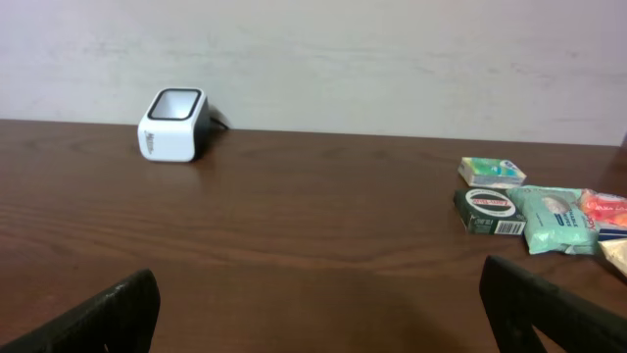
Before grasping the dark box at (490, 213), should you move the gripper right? yes
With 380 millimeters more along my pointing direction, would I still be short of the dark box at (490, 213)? no
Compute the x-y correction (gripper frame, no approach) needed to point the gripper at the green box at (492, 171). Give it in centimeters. right: 25.6 centimeters, down: 11.0 centimeters
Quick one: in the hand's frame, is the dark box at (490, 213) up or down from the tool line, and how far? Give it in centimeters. down: 12.3 centimeters
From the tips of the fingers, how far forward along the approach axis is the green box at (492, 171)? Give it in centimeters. ~34.2 centimeters
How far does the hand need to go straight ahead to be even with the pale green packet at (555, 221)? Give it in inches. ~8.9 inches
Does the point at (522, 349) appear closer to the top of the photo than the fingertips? no
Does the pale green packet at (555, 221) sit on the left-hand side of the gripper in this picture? no
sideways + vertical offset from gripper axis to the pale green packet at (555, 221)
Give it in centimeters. right: 27.0 centimeters, down: 12.0 centimeters
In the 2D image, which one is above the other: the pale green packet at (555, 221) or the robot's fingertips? the pale green packet at (555, 221)
